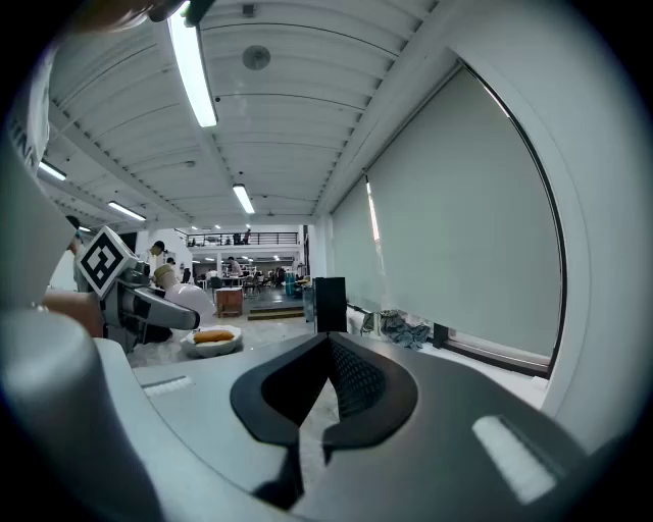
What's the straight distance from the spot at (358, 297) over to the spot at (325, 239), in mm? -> 1742 millimetres.
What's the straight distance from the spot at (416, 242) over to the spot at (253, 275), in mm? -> 5718 millimetres.
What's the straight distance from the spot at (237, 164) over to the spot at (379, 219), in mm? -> 2376 millimetres.
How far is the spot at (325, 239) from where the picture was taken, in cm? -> 374.8 centimetres.
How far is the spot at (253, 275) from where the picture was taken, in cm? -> 557.0 centimetres.
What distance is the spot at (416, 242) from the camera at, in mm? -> 1308 millimetres.
